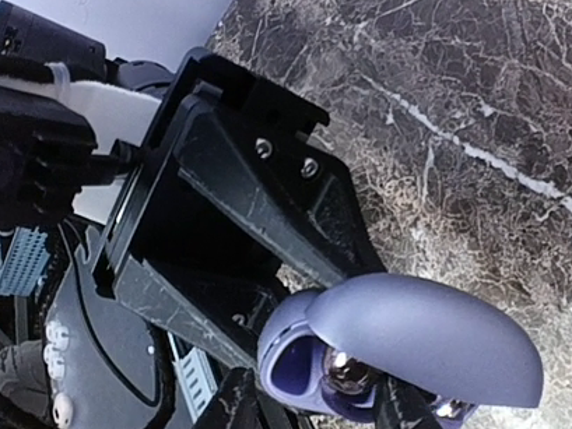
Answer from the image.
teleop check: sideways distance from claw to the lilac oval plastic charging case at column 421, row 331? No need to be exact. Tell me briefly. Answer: 20 millimetres right, more or less.
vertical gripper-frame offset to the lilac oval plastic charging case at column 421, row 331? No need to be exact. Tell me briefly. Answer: About 19 millimetres up.
